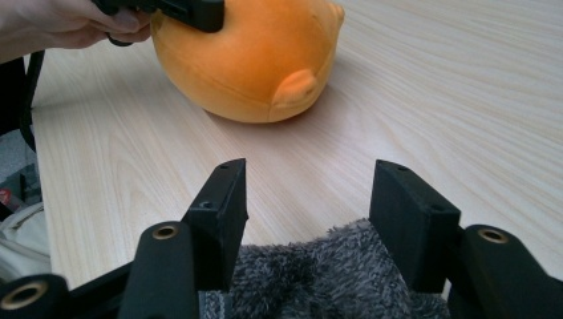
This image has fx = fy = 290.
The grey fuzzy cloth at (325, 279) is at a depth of 133 millimeters.
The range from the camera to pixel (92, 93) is 332 millimeters.
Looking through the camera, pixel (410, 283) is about 76 millimeters away.
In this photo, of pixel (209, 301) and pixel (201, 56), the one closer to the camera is pixel (209, 301).
